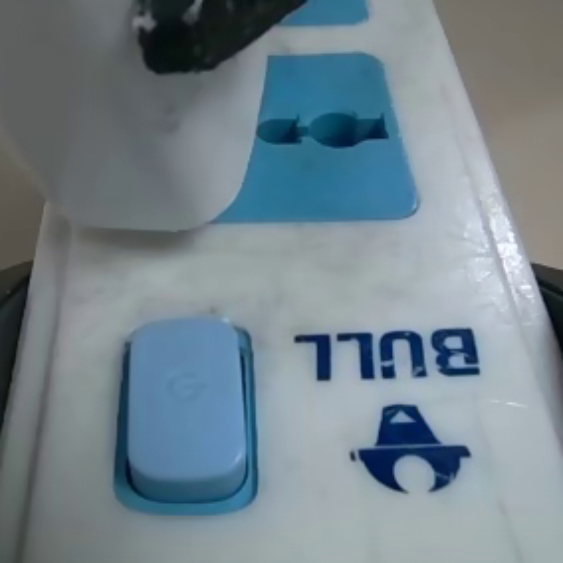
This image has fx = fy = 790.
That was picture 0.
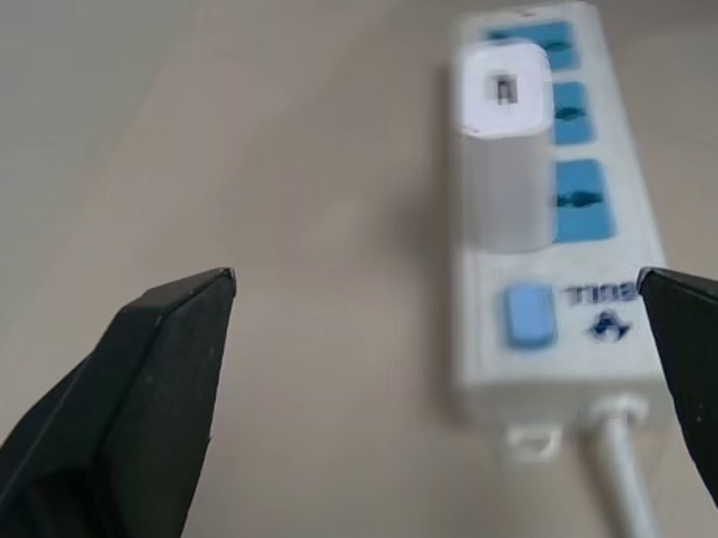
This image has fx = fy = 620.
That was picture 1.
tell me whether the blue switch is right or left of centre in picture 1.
Right
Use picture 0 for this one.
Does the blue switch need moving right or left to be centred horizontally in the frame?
Right
